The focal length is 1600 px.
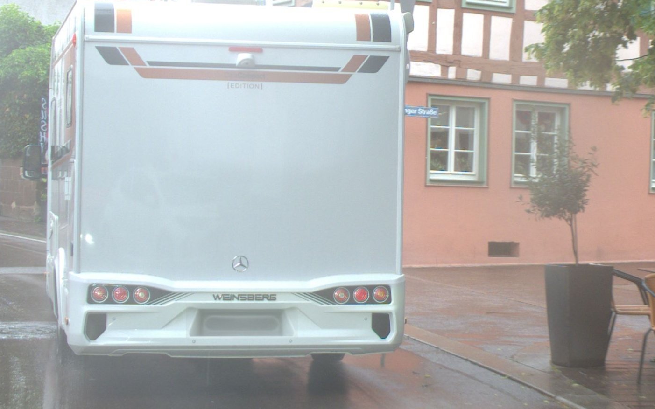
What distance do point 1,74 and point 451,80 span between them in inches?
573

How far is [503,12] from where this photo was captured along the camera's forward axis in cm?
2379

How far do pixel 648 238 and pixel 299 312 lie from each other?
15.8 m

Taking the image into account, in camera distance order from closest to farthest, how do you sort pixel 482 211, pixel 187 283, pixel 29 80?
pixel 187 283, pixel 482 211, pixel 29 80

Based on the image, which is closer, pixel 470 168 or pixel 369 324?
pixel 369 324

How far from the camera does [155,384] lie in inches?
402

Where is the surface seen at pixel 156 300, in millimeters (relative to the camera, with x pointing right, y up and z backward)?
(-1072, -601, -10072)

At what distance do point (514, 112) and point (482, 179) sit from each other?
115 cm

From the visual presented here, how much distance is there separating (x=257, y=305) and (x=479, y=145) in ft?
59.2

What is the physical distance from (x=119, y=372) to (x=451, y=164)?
1406 centimetres

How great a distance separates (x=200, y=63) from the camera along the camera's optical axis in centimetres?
1021

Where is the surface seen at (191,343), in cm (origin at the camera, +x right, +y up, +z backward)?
(-86, -88, -1015)

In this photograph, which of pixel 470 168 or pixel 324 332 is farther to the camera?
pixel 470 168

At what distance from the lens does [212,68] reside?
33.5 ft

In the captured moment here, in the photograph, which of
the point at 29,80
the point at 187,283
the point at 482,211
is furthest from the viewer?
the point at 29,80

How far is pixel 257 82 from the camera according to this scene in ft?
33.7

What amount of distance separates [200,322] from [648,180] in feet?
52.7

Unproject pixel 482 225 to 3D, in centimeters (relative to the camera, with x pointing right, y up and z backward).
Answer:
(229, -31, -2362)

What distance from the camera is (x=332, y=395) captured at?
10345 mm

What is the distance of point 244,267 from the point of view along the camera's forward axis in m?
10.3

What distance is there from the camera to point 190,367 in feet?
33.7

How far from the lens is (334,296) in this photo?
1034cm

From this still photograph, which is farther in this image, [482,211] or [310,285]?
[482,211]
